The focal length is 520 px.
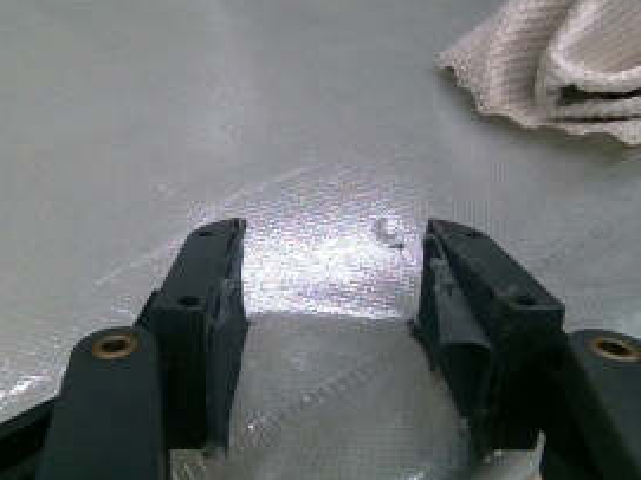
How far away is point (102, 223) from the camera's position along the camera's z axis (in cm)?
16.5

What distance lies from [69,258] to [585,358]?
0.141 m

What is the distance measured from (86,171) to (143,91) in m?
0.055

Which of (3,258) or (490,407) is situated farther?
(3,258)

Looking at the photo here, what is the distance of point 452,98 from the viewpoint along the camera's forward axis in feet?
0.742

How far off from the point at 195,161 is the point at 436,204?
3.51 inches

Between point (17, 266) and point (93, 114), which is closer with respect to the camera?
point (17, 266)

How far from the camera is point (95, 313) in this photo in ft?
0.442

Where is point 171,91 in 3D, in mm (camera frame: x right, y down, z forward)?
(-65, -65, 220)

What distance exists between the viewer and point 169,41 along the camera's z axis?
249 millimetres

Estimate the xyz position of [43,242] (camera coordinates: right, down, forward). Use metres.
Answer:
(-0.088, 0.001, 0.157)

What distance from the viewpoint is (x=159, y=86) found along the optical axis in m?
0.222

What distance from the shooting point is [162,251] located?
0.529ft

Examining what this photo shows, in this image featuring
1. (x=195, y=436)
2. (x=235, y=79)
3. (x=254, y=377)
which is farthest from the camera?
(x=235, y=79)

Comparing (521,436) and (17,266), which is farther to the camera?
(17,266)

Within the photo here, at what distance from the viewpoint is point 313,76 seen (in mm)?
233

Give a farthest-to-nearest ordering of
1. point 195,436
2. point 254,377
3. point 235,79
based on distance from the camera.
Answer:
point 235,79 > point 254,377 > point 195,436

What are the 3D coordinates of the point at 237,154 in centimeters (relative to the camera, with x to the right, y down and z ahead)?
(-3.2, -3.2, 19.4)

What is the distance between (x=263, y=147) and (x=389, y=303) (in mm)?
85

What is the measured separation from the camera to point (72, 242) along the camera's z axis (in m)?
0.159

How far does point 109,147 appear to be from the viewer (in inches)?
7.53

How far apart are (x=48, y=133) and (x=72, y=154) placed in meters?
0.017

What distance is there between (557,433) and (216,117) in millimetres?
175
